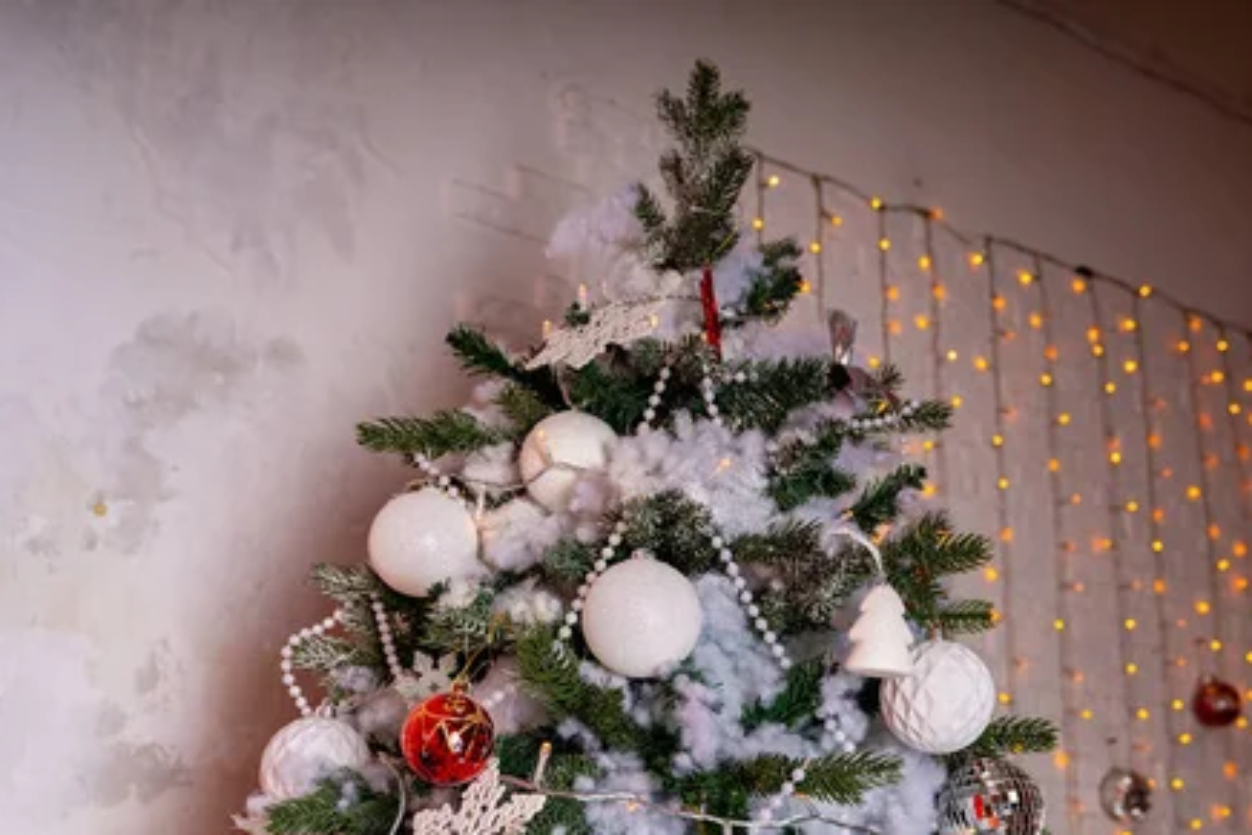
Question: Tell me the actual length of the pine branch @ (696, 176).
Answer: approx. 0.16 m

